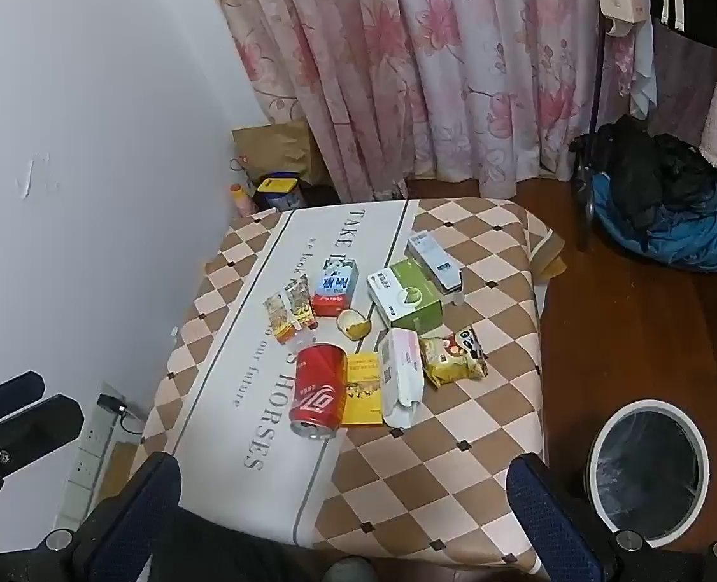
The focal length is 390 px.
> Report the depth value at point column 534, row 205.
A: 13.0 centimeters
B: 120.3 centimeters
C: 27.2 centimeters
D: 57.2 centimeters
B
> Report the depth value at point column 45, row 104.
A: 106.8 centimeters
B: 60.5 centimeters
B
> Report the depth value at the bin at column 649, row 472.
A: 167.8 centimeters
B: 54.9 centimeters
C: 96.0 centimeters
B
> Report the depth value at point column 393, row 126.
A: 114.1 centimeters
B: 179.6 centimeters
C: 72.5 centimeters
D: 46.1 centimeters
A
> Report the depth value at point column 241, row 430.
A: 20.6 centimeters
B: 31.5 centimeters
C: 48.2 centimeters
C
